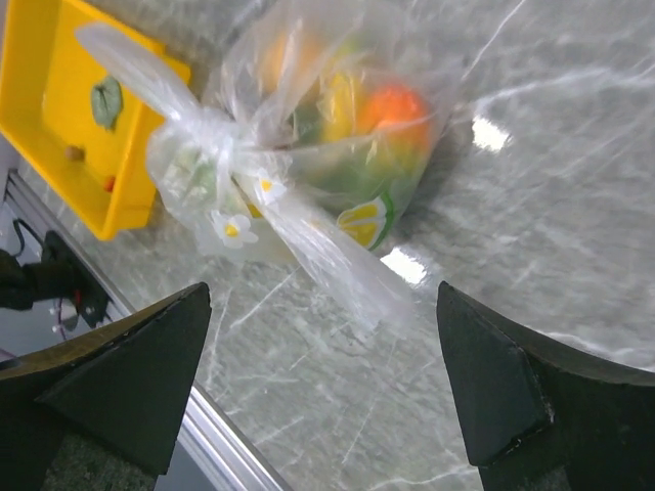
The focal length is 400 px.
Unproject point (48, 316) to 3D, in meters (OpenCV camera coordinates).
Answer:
(-0.523, 0.133, 0.726)

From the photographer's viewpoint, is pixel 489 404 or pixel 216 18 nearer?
pixel 489 404

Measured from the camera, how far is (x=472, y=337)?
11.0 cm

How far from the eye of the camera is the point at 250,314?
455 millimetres

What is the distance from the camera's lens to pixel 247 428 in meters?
0.472

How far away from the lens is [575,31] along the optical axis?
0.270 meters

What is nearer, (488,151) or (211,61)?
(488,151)

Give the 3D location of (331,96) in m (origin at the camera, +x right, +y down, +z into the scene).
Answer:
(-0.003, -0.108, 0.296)

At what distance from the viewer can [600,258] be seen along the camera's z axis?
27.3 cm

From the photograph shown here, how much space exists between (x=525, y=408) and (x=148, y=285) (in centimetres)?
56.2

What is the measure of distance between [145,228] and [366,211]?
381 mm

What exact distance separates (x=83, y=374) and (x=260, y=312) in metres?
0.375

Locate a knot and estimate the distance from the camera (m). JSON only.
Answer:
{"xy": [220, 143], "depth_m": 0.293}

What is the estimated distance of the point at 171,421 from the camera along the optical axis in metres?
0.116

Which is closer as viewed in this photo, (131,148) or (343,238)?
(343,238)

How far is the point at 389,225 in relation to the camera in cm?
31.6

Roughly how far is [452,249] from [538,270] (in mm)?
65

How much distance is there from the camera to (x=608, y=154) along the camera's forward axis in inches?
10.47
